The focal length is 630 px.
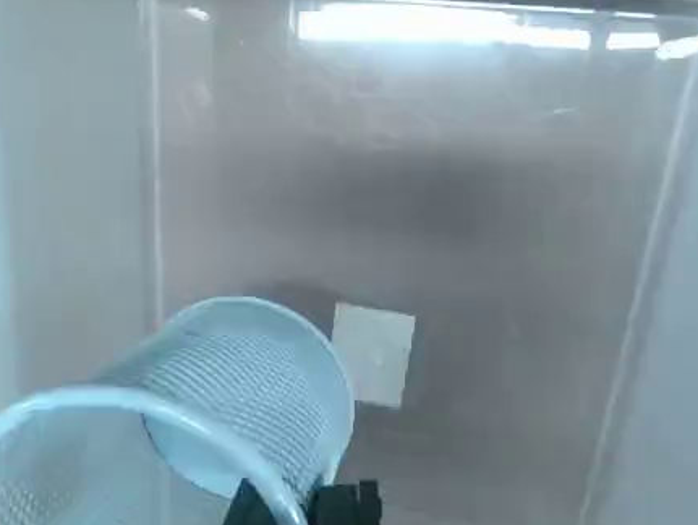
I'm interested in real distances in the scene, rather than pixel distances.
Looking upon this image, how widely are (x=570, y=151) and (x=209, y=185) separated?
14.8 cm

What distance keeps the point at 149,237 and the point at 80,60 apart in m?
0.08

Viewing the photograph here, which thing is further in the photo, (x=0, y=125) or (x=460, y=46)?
(x=460, y=46)

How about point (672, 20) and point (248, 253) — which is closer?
point (672, 20)

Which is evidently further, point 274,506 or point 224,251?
point 224,251

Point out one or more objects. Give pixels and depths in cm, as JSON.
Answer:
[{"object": "small white label", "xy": [376, 349], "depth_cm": 27.8}]

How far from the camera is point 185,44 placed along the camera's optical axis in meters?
0.26

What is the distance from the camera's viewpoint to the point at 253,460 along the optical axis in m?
0.12

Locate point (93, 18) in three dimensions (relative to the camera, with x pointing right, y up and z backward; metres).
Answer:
(-0.092, 0.087, -0.231)

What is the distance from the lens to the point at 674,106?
23.8 cm

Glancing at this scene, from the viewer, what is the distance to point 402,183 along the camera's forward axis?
0.26 m

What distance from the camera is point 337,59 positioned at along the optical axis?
25.2cm

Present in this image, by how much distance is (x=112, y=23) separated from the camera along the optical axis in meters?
0.24

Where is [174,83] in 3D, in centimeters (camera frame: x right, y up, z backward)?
(-7.2, 7.3, -26.3)

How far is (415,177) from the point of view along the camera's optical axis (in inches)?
10.16

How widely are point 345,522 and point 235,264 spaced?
6.72 inches

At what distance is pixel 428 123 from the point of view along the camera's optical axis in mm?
252

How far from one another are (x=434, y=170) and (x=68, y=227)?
0.14 meters
